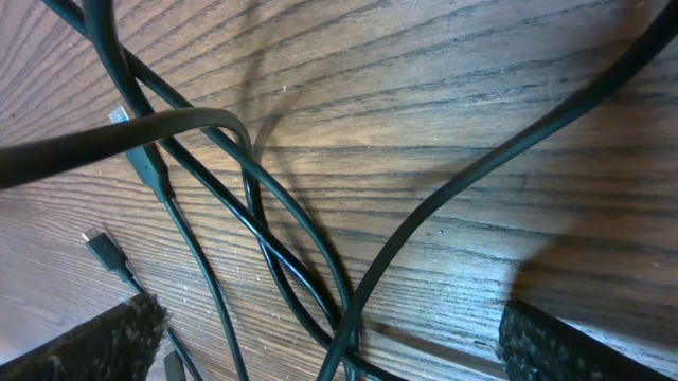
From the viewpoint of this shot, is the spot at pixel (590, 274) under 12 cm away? yes
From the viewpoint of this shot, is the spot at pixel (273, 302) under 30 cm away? yes
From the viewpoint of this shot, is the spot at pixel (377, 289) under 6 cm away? no
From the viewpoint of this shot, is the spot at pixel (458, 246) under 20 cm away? yes
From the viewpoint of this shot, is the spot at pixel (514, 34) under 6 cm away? no
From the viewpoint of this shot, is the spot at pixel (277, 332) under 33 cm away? yes
